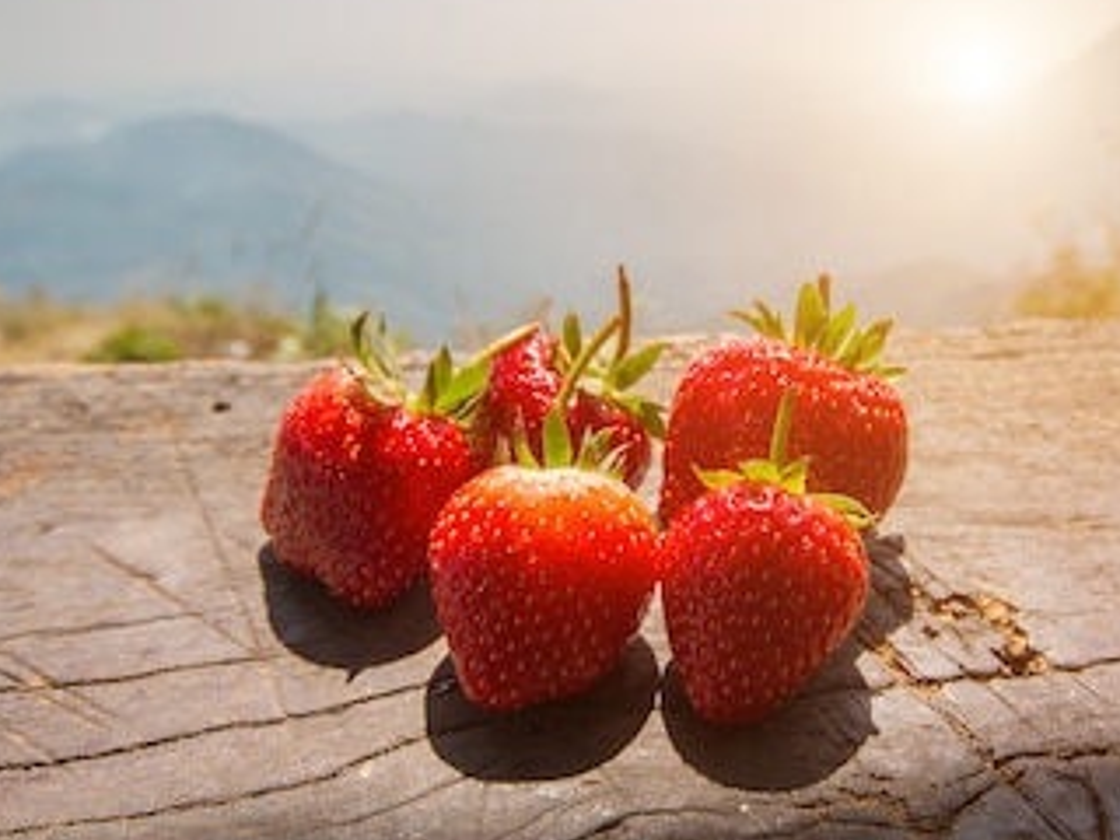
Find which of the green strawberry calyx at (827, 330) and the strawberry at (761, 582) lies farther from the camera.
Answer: the green strawberry calyx
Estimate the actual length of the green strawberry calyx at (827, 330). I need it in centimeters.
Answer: 2.9 centimeters
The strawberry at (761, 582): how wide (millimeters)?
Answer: 28 millimeters
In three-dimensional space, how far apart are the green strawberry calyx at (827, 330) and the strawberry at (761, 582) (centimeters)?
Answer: 6.0 centimeters
